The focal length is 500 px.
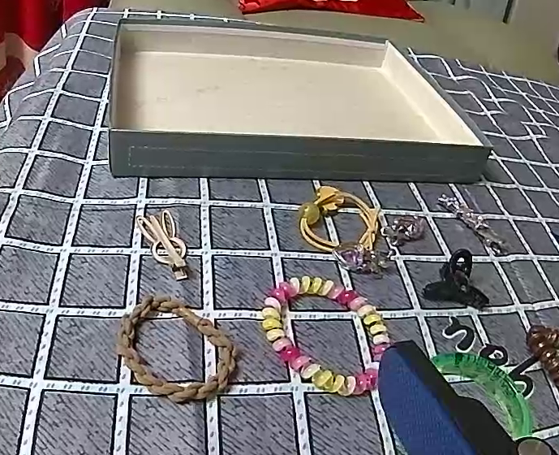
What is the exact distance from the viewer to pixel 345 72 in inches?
19.55

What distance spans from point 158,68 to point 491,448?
423mm

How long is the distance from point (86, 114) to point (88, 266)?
0.523 ft

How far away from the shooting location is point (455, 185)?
38.1 centimetres

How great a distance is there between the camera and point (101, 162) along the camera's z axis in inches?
12.57

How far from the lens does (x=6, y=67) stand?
2.737 feet

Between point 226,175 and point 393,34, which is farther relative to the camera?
point 393,34

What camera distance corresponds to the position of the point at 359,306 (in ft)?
0.854

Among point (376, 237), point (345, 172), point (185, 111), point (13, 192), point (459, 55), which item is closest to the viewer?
point (13, 192)

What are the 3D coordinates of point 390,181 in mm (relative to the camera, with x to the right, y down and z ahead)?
(83, -33, 365)

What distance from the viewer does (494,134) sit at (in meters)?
0.472

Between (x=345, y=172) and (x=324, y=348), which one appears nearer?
(x=324, y=348)

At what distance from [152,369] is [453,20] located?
1.118 meters

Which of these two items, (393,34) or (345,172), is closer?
(345,172)

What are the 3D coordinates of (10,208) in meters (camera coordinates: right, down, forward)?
(-0.155, -0.010, 0.262)

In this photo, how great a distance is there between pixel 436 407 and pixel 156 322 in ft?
0.556

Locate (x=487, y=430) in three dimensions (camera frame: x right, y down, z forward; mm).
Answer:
(39, 36, 81)

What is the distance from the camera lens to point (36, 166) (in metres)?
0.294

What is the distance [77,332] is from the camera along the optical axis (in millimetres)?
219

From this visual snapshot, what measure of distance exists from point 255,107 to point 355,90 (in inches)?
4.70

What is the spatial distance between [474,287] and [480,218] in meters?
0.088

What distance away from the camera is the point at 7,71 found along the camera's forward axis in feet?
2.743

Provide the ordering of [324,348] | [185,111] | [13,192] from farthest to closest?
[185,111] > [13,192] > [324,348]
